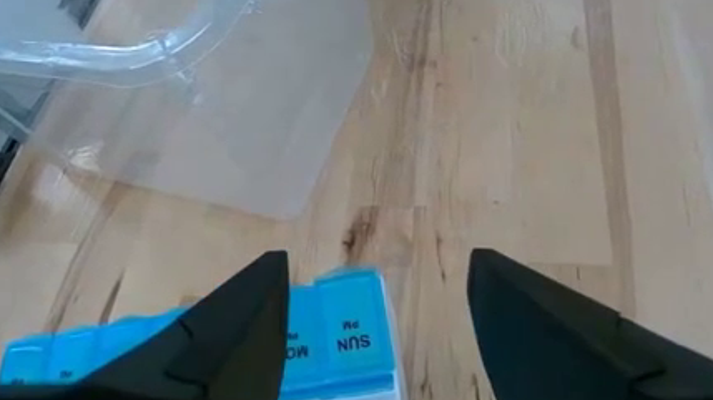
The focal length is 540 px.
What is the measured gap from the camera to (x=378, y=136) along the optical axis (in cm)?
32.4

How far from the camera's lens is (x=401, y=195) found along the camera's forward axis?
29.9 centimetres

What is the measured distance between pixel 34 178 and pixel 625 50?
1.318 feet

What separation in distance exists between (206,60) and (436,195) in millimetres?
143

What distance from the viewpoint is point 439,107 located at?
1.061 feet

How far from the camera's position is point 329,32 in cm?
29.5

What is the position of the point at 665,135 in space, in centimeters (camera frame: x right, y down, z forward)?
(15.6, -3.3, 27.9)

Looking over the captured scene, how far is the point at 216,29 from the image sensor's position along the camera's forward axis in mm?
184

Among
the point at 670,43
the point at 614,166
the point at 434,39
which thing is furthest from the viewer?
the point at 434,39

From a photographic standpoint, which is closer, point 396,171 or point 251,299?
point 251,299

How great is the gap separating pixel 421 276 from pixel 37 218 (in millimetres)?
269

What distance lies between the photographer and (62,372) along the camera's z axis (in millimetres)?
230

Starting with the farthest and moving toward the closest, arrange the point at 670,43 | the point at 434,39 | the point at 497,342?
the point at 434,39 > the point at 670,43 > the point at 497,342

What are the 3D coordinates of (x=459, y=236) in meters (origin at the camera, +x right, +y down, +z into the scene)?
(0.052, 0.018, 0.277)

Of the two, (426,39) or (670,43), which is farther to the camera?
(426,39)

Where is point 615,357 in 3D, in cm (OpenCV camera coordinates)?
(3.1, 1.9, 6.6)

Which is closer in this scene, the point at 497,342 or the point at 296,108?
the point at 497,342

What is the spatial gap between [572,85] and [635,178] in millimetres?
68

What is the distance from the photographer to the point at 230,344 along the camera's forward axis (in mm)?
67

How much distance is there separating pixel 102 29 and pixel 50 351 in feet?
1.052

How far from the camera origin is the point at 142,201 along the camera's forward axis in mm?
344

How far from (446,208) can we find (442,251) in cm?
2.5

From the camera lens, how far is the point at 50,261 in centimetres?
33.8
